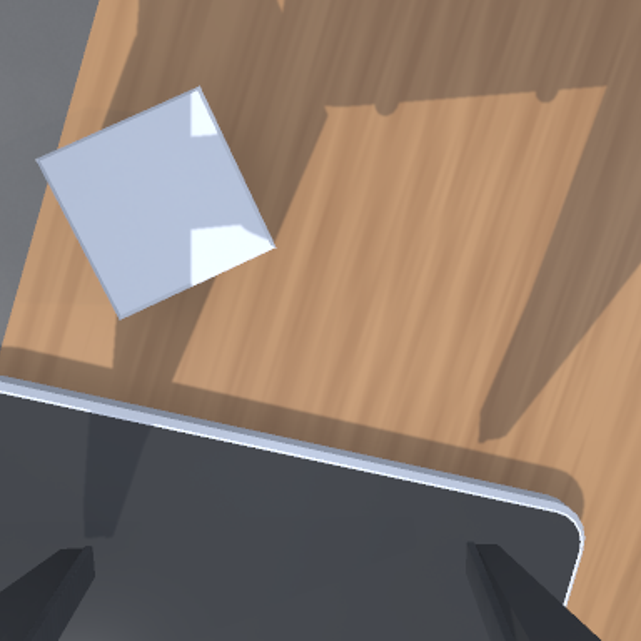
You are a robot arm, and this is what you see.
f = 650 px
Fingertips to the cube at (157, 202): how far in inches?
3.1
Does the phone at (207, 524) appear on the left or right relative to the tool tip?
left
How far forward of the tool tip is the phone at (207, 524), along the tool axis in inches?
0.4
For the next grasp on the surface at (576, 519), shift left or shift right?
right
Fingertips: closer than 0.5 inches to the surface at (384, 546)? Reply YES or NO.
NO.
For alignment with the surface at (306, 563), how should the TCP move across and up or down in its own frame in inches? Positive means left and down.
(-0.2, 0.3)
